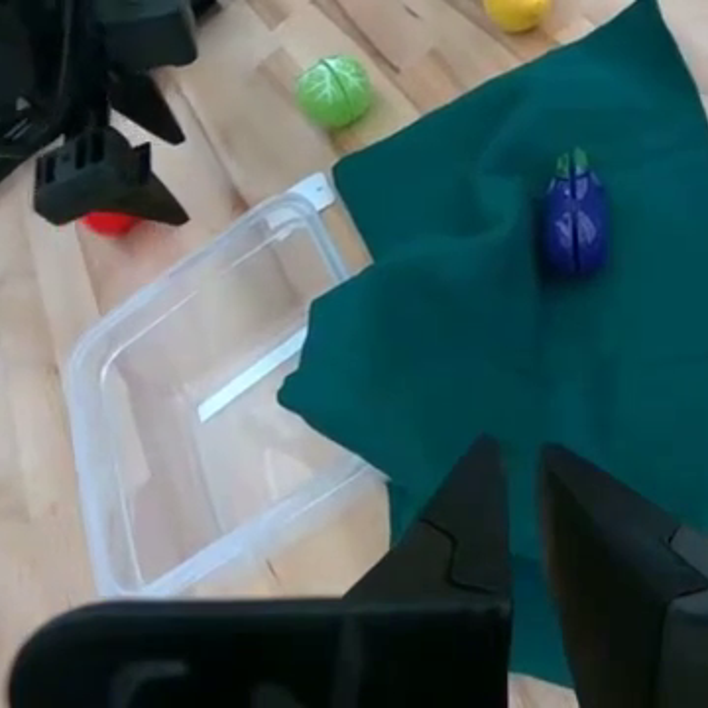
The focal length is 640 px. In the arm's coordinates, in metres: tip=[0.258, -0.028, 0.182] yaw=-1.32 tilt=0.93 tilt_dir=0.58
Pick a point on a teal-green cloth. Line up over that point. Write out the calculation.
Teal-green cloth: pixel (571, 374)
Spot straight below the gripper: (653, 610)
Offset right in the picture ≈ -0.022 m
Offset up in the picture ≈ 0.108 m
Picture right, in the arm's axes = (cos(yaw), sin(yaw)) = (cos(-1.32), sin(-1.32)) = (0.248, -0.969)
Picture up, in the arm's axes = (-sin(yaw), cos(yaw)) = (0.969, 0.248)
Move = offset right * picture right + offset up * picture up = -0.022 * (0.248, -0.969) + 0.108 * (0.969, 0.248) = (0.099, 0.048) m
New position = tip + move = (0.258, -0.028) + (0.099, 0.048) = (0.357, 0.020) m
Distance to move = sqrt(0.099^2 + 0.048^2) = 0.110 m
Lined up to begin with (within 0.02 m)? 0.110 >= 0.02, so no
